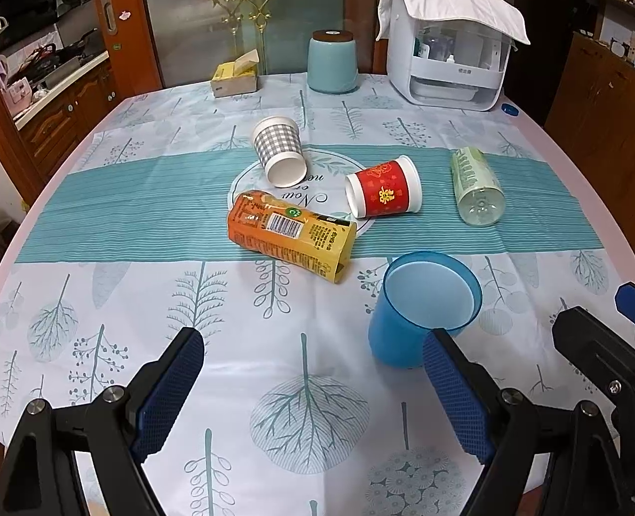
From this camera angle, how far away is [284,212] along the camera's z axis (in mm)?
292

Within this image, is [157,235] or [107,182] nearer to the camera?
[157,235]

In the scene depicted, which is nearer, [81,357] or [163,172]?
[81,357]

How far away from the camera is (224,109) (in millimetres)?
566

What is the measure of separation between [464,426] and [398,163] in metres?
0.312

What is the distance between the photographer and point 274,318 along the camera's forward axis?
0.949 ft

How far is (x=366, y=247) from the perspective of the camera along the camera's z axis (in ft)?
1.128

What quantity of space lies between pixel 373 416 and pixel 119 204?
1.442 feet

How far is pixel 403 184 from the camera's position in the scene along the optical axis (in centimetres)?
32.8

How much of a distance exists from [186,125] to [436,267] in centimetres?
54.1

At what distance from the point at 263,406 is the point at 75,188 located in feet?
1.662

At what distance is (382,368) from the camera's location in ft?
0.851

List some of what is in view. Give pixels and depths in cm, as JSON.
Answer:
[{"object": "red cup", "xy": [384, 189], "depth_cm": 33.1}, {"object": "checked cup", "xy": [279, 151], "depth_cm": 36.6}]

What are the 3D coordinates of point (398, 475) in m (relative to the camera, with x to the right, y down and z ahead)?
(0.068, 0.179, 0.200)

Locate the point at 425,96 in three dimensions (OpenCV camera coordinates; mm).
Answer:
(238, -350, 573)

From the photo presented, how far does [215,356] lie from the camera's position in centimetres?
26.4

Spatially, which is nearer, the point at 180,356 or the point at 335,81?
the point at 180,356

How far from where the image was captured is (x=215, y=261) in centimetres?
33.0
